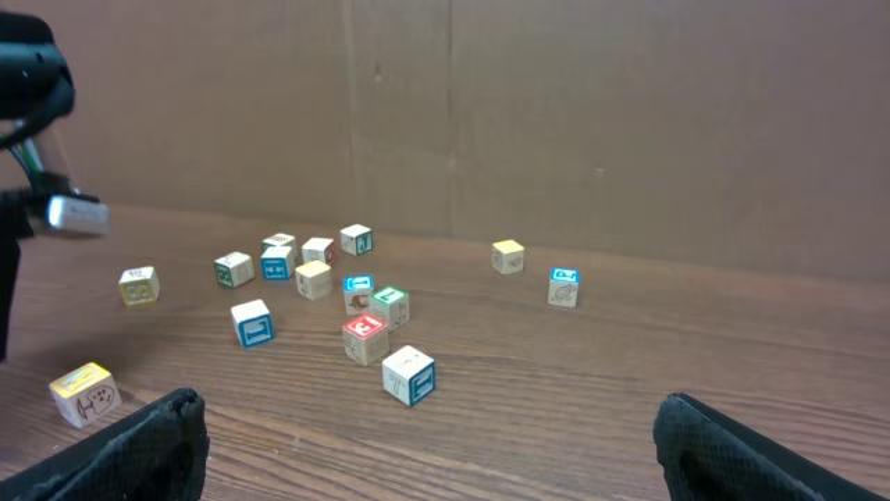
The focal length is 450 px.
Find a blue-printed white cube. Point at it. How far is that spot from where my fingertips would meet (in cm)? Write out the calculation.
Where the fingertips would meet: at (440, 414), depth ≈ 9.5 cm
Blue-printed white cube: at (252, 319), depth ≈ 41.8 cm
Ahead = object depth - fingertip depth = 41.8 - 9.5 = 32.3 cm
Right of the fingertips ≈ -17.5 cm
Down from the fingertips ≈ 3.1 cm
Straight-line distance = √(ahead² + right² + down²) = √(32.3² + (-17.5)² + 3.1²) = 36.9 cm
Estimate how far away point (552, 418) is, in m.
0.340
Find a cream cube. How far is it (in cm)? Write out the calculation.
Pixel: (141, 285)
Opposite edges: (136, 268), (142, 302)
Size in pixels = √((142 - 136)² + (302 - 268)²) = 35 px
Physical size ≈ 3.9 cm
Depth = focal length × physical size / size in pixels = 450 × 3.9 / 35 = 50.1 cm
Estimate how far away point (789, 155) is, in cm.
50.0
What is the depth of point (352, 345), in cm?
40.1
